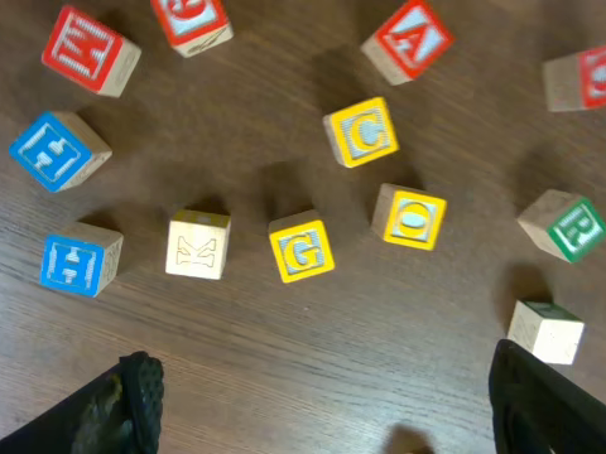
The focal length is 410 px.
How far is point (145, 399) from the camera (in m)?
0.09
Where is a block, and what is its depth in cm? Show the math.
Position in the image: (89, 54)
Opposite edges: (75, 81), (105, 25)
Apparent span = √((105 − 75)² + (81 − 25)²) = 64 px
Actual span ≈ 3.0 cm
Depth = focal length × actual span / apparent span = 410 × 3.0 / 64 = 19.2 cm
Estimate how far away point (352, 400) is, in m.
0.29
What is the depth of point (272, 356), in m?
0.28
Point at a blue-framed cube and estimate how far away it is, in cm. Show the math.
Position in the image: (61, 151)
Opposite edges: (34, 176), (86, 124)
Apparent span = √((86 − 34)² + (176 − 124)²) = 74 px
Actual span ≈ 3.8 cm
Depth = focal length × actual span / apparent span = 410 × 3.8 / 74 = 21.1 cm
